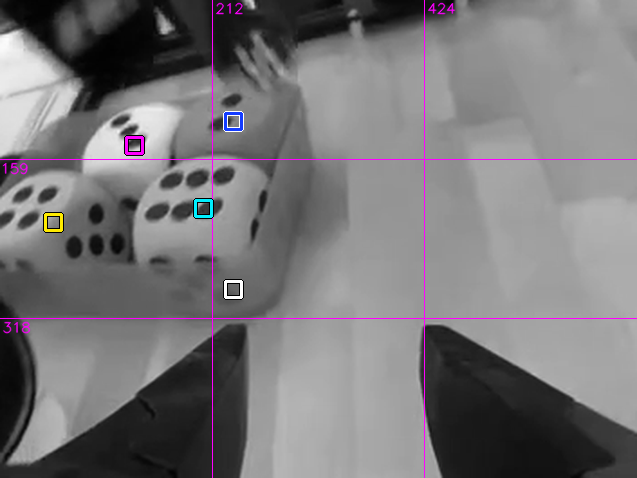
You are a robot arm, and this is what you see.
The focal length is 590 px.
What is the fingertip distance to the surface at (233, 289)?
About 27.6 centimetres from the surface at (233, 289).
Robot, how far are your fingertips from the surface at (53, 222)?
Something like 34.9 centimetres.
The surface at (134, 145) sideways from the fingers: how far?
About 11.9 centimetres left.
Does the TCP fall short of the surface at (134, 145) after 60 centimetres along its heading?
Nope.
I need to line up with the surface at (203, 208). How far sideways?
5.6 centimetres left.
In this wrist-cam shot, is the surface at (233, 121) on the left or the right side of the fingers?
Left, no doubt.
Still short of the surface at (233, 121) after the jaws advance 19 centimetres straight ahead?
Yep.
